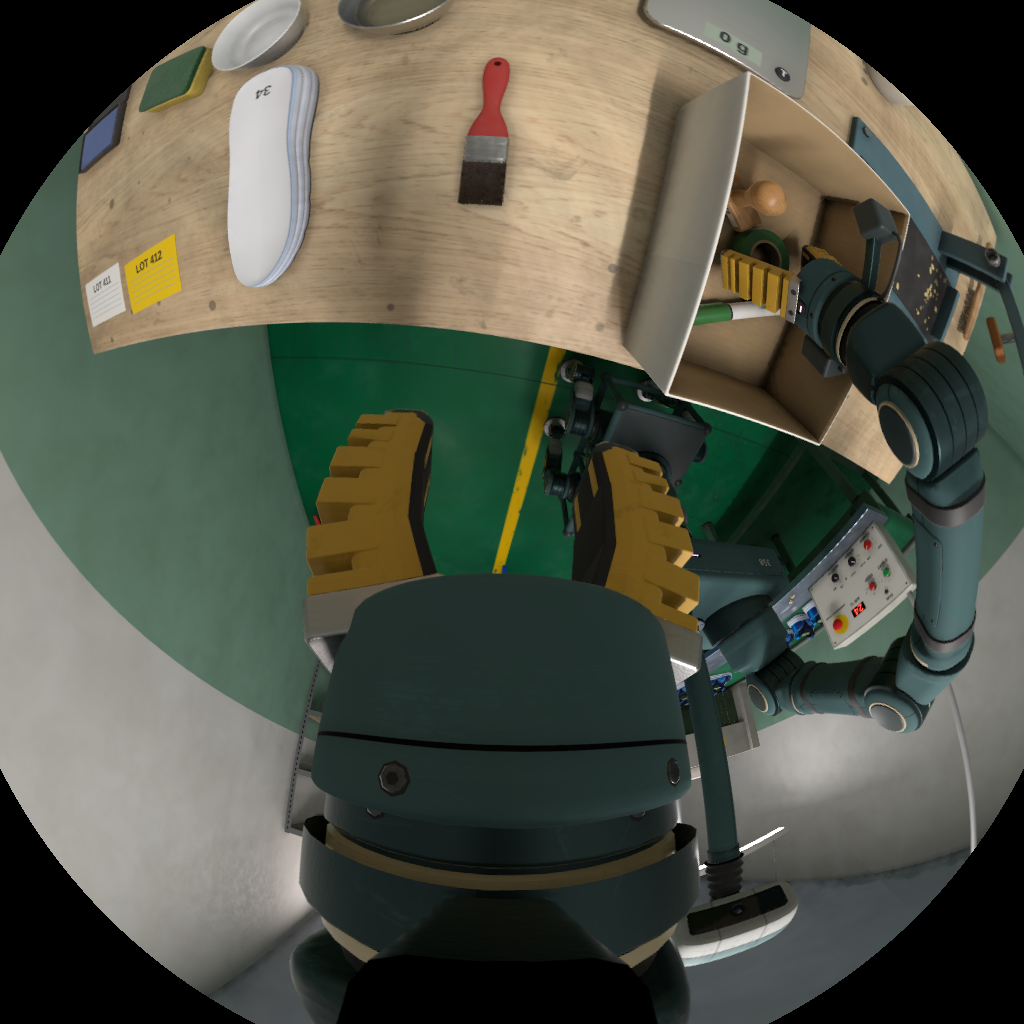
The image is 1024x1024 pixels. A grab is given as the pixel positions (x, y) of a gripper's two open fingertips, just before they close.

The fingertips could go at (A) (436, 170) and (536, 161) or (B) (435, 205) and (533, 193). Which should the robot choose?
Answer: A

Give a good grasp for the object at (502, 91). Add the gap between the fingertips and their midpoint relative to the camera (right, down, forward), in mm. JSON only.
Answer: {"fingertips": [[453, 127], [523, 128]], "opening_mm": 57, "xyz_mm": [-19, -311, 152]}

